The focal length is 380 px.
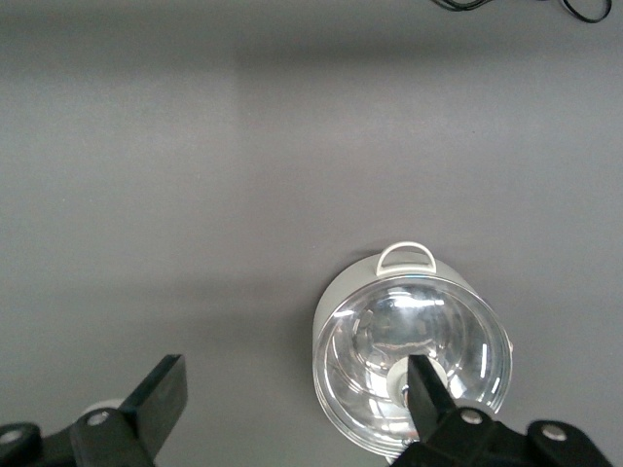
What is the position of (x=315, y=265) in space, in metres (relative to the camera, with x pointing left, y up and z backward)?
(-0.002, -0.046, -0.573)

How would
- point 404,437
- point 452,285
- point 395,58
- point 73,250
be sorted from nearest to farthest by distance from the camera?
point 452,285
point 404,437
point 395,58
point 73,250

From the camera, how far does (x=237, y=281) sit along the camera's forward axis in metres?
0.581

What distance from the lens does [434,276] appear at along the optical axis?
44.4 cm

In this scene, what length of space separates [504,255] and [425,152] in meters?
0.196

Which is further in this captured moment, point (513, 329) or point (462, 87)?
point (513, 329)

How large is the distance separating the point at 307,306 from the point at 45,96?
495 mm

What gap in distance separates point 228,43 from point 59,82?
0.829ft

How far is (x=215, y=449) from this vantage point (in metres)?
0.631

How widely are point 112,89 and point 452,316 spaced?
1.928 feet

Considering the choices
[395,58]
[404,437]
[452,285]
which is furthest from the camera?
[395,58]

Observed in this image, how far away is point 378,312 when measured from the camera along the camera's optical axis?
1.834 feet

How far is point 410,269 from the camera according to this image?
455 millimetres

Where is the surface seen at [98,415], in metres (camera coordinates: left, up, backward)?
(0.062, -0.052, -0.108)

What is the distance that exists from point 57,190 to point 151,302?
0.220m

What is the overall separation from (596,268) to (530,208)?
0.139 m

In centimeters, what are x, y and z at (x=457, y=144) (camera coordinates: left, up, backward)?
(-20.5, 13.0, -53.9)

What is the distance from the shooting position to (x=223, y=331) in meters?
0.595

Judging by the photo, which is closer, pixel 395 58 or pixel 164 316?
pixel 395 58

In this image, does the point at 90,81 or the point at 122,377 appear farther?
the point at 122,377

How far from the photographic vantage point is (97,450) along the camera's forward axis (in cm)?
9.3

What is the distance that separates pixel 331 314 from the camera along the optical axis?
0.460 metres

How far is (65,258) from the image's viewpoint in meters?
0.582
